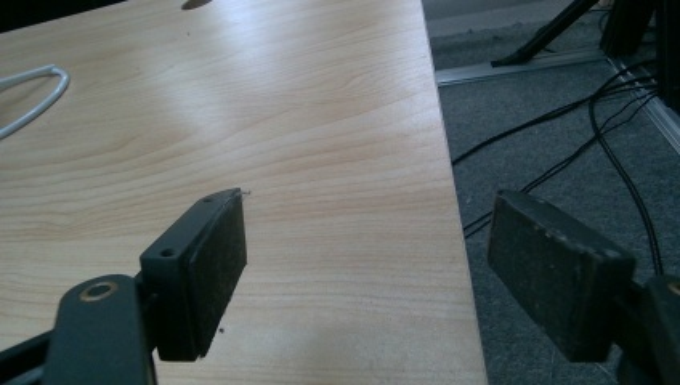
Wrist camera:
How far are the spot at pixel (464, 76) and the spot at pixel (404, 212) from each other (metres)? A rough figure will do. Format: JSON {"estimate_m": 1.30}
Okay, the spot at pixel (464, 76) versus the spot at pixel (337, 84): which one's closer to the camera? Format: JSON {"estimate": "spot at pixel (337, 84)"}
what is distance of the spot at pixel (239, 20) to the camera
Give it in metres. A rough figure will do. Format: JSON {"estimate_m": 0.34}
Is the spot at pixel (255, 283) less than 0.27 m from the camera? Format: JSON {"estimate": true}
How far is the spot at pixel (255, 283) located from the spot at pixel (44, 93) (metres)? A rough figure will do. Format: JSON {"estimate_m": 0.34}
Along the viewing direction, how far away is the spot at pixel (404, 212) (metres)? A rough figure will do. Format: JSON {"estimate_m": 0.15}
